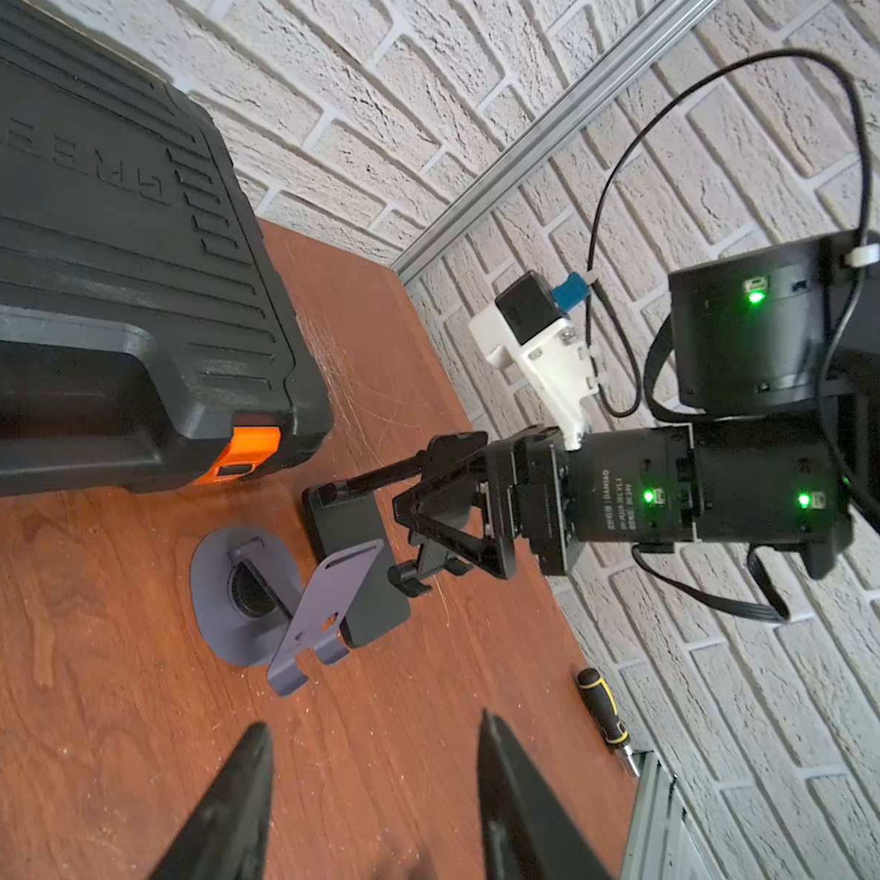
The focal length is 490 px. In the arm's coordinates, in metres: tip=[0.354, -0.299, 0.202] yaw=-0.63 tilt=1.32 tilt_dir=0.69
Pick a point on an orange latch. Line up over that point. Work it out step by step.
Orange latch: at (251, 447)
Going straight down, the gripper lands at: (50, 842)
Offset right in the picture: about 0.018 m
Offset up in the picture: about 0.169 m
Picture right, in the arm's axes = (cos(yaw), sin(yaw)) = (cos(-0.63), sin(-0.63)) = (0.808, -0.589)
Picture up, in the arm's axes = (-sin(yaw), cos(yaw)) = (0.589, 0.808)
Move = offset right * picture right + offset up * picture up = 0.018 * (0.808, -0.589) + 0.169 * (0.589, 0.808) = (0.114, 0.126) m
Goal = tip + move = (0.354, -0.299) + (0.114, 0.126) = (0.468, -0.173) m
Length of the move = sqrt(0.114^2 + 0.126^2) = 0.170 m
Lined up before the move (within 0.02 m)? 0.170 >= 0.02, so no
